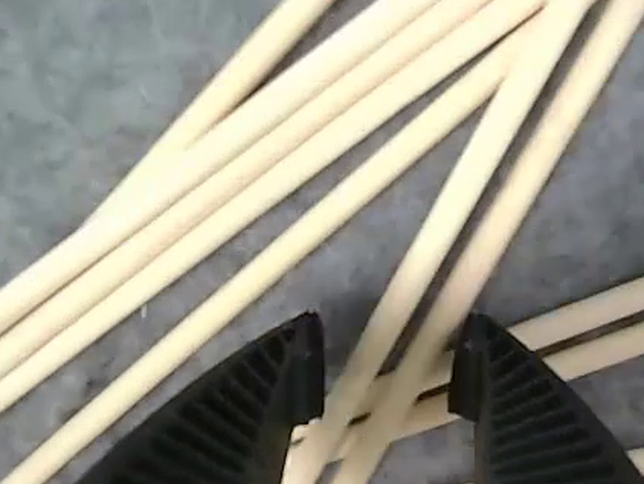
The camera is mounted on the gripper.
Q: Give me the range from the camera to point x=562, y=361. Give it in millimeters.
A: About 138 millimeters
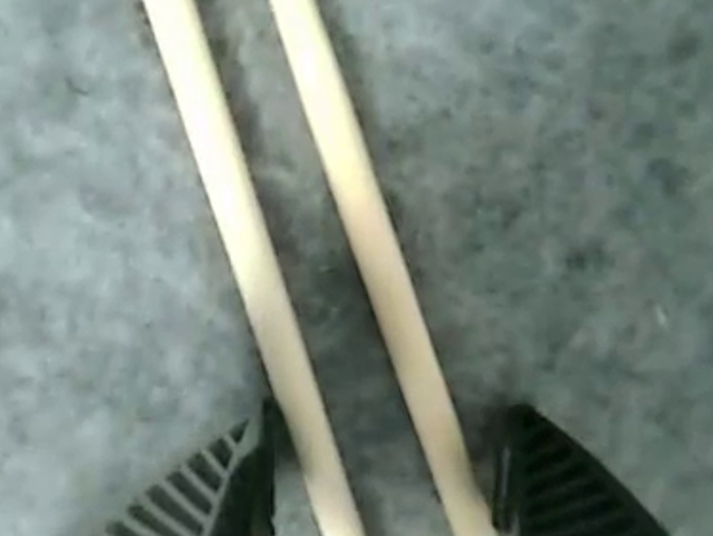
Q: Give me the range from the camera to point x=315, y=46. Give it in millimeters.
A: About 105 millimeters
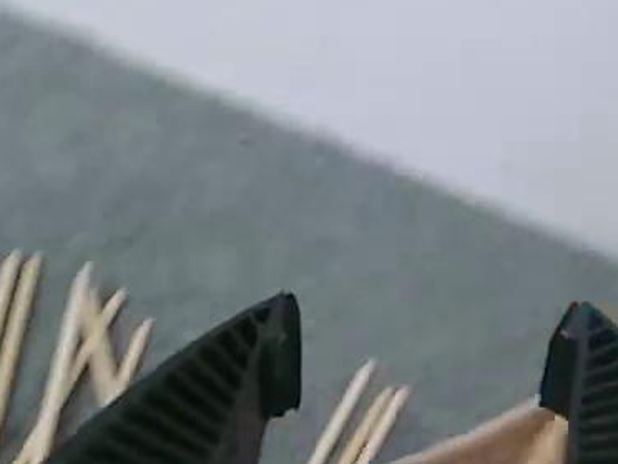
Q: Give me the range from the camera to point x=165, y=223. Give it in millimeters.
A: About 427 millimeters
